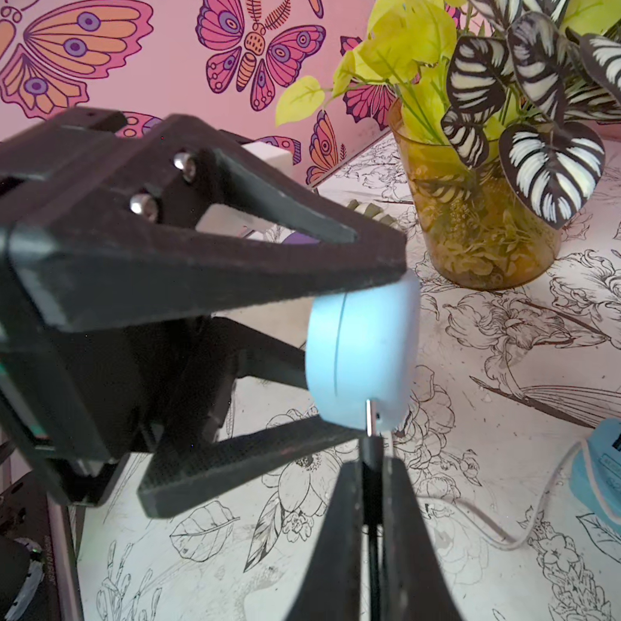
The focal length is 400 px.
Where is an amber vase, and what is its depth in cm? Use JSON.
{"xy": [490, 243], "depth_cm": 38.8}
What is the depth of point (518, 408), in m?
0.324
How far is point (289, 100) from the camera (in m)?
0.298
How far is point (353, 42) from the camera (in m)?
0.714
